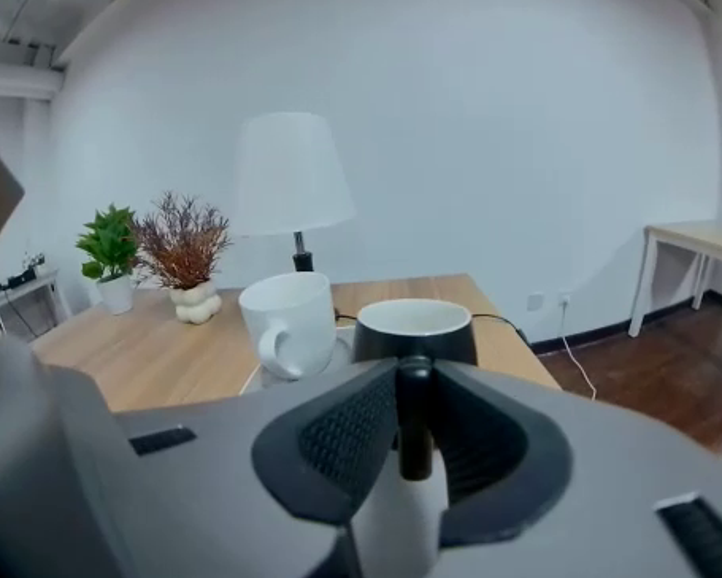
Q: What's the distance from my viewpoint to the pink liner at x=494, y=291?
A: This photo doesn't show any pink liner.
Q: What is the depth value of the spot at pixel x=573, y=54?
A: Close to 19.0 in.
Q: Estimate depth: the spot at pixel x=613, y=105.
A: The depth is 20.8 in.
Q: the depth at the white cup at x=289, y=321?
A: 7.2 in, roughly.
